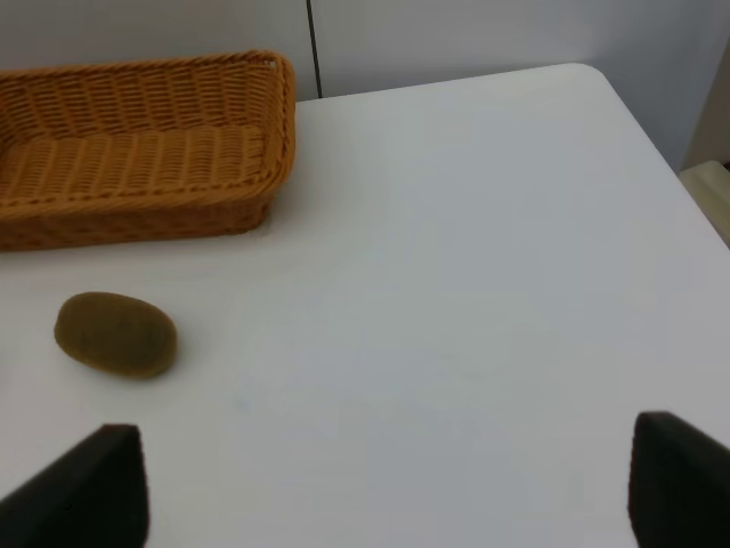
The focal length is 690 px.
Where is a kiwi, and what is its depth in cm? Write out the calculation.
Position in the image: (115, 333)
Opposite edges: (58, 318), (175, 350)
Size in the image = sqrt((175 - 58)**2 + (350 - 318)**2) = 121 px
Real size ~ 7.4 cm
Distance from the camera = focal length * real size / size in the image = 690 * 7.4 / 121 = 42.2 cm
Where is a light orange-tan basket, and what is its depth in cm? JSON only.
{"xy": [171, 147], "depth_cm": 62.8}
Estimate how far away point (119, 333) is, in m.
0.430
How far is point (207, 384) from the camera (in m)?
0.451
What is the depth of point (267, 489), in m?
0.397
